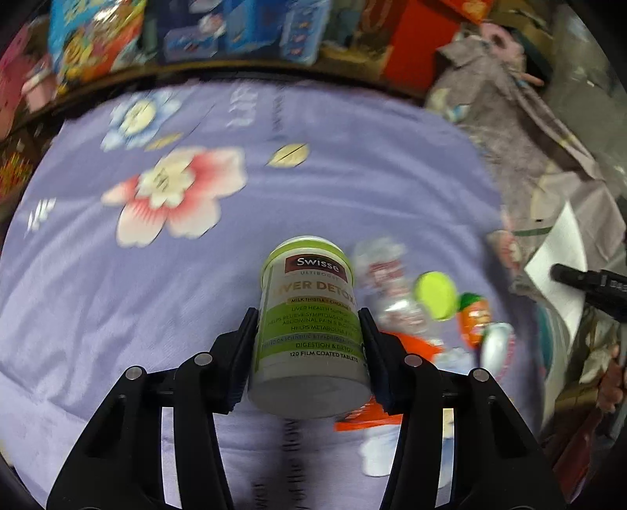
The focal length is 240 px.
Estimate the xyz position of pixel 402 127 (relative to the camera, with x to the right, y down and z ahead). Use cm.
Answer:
(17.2, -22.7, 36.3)

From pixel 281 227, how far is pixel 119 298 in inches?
6.70

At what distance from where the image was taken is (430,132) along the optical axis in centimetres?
37.2

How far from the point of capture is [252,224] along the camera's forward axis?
0.748ft

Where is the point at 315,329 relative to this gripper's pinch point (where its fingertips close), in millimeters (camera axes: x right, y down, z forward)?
(3, -8, -48)

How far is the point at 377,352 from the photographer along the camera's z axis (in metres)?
0.080

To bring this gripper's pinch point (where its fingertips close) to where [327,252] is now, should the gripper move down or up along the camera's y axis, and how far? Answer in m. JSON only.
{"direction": "up", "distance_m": 0.036}

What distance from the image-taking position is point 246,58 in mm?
438

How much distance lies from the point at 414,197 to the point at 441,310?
6.14 inches

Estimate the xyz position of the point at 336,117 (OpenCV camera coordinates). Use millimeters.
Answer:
(48, -218, 337)

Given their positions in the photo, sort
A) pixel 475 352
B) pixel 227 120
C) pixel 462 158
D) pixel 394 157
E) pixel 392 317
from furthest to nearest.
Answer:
pixel 462 158 → pixel 394 157 → pixel 227 120 → pixel 475 352 → pixel 392 317

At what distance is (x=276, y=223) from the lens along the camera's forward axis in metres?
0.234

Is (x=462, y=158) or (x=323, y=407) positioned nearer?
(x=323, y=407)

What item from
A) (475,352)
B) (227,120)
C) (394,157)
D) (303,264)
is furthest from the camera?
(394,157)

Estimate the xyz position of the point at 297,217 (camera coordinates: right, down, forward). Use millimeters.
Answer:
(-9, -38, 243)

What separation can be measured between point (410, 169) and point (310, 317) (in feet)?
1.057

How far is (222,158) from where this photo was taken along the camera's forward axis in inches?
9.17

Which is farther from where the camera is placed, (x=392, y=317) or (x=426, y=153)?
(x=426, y=153)

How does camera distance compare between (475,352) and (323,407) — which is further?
(475,352)

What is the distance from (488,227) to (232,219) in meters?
0.375

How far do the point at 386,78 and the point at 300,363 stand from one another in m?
0.801

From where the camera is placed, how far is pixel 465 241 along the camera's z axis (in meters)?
0.285

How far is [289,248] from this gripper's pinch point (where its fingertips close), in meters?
0.039

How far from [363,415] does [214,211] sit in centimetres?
22.3

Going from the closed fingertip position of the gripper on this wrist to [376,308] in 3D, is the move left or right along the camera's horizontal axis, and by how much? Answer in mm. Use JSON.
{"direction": "right", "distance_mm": 61}

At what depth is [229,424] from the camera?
0.454 feet

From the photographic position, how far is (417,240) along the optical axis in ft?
0.872
